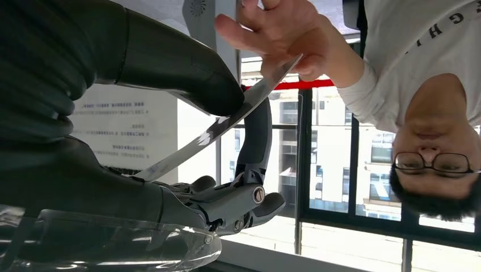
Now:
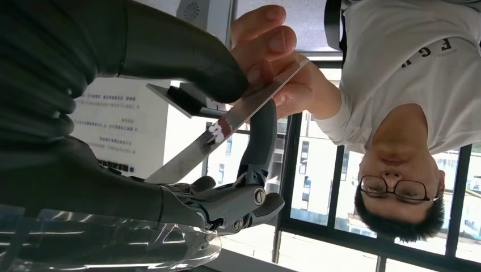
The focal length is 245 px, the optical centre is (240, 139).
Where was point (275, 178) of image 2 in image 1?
[288, 170]
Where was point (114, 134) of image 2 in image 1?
[126, 140]
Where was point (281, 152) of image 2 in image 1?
[293, 143]
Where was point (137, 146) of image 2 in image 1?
[150, 150]
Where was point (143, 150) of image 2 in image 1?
[156, 154]
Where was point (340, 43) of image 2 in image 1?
[358, 20]
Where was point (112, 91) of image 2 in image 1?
[119, 98]
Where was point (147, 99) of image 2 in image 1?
[155, 103]
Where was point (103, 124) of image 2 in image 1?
[114, 132]
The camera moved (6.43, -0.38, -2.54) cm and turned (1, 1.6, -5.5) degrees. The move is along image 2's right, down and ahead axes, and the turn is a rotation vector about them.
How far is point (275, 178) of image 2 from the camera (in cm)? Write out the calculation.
Match in image 1: (288, 170)
Lens distortion: small
With the camera's turn undone = (288, 170) rotated by (-1, -1.6, 5.5) degrees = (278, 178)
Shift in x = 278 − 275 = 3 px, too small to triangulate
Estimated depth ≈ 366.2 cm
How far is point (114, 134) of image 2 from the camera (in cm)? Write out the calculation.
Match in image 1: (126, 140)
Lens distortion: small
With the camera's turn undone = (126, 140) rotated by (-1, -1.6, 5.5) degrees = (118, 133)
Shift in x = 118 − 114 = 4 px, too small to triangulate
Estimated depth ≈ 330.1 cm
